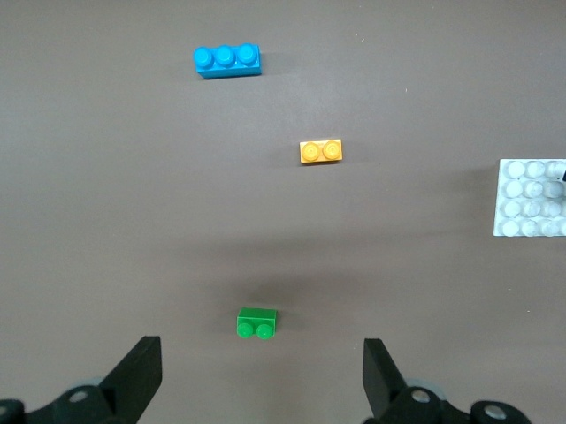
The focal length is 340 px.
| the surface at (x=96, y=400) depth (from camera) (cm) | 10.3 |
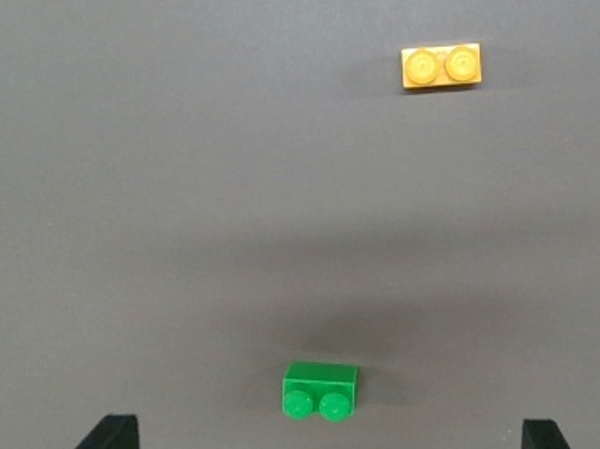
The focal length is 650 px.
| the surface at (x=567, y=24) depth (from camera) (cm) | 51.5 |
